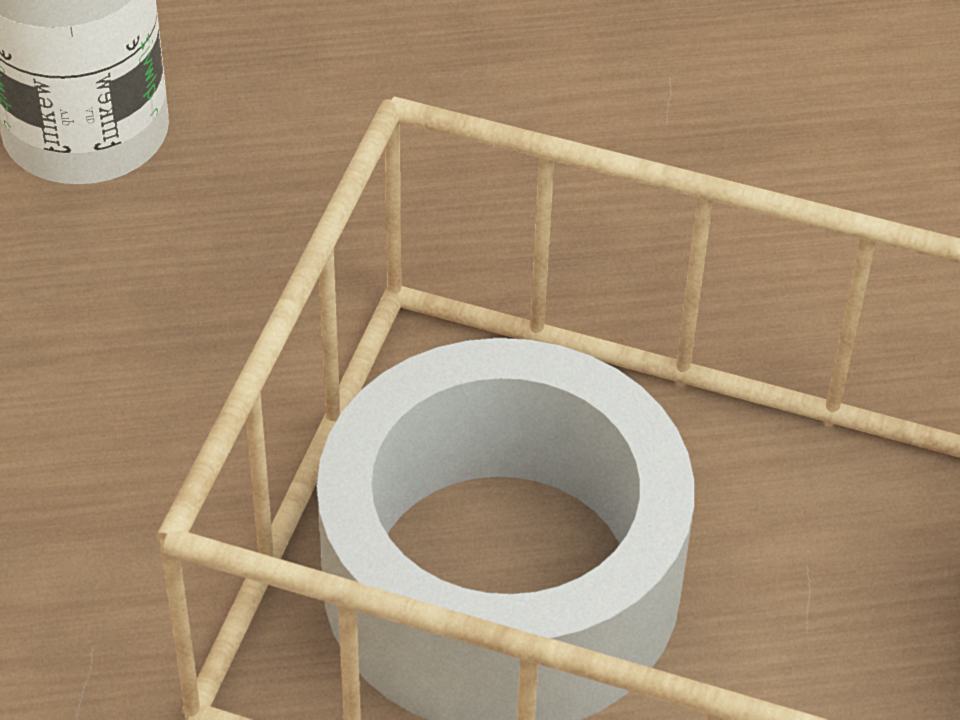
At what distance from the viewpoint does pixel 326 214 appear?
26.94 inches

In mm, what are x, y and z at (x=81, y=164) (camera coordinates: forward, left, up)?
(810, 134, 66)

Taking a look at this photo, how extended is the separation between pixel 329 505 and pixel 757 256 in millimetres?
200

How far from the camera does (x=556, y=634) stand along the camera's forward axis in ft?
2.124

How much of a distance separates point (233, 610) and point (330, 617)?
0.093 feet

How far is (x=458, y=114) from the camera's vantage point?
27.96 inches

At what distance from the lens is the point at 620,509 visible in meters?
0.715

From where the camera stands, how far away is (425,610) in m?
0.598

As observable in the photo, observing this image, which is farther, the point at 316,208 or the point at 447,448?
the point at 316,208

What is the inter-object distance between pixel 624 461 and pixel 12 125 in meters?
0.251

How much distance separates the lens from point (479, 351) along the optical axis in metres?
0.710

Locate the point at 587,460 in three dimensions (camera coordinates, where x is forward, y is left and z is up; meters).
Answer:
(0.718, -0.032, -0.030)

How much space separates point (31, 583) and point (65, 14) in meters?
0.181

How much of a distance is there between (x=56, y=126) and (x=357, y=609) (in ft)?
0.859

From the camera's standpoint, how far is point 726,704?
0.583 meters

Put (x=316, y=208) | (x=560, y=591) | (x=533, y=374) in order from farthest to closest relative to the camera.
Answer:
(x=316, y=208) → (x=533, y=374) → (x=560, y=591)

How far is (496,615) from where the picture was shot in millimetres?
651

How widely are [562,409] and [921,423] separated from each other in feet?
0.409

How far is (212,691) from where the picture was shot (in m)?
0.682

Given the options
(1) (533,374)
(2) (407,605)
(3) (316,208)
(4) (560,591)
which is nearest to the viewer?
(2) (407,605)

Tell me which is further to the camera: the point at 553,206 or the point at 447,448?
the point at 553,206

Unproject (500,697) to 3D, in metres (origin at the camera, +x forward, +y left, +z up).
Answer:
(0.668, -0.006, -0.094)

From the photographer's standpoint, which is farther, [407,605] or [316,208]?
[316,208]
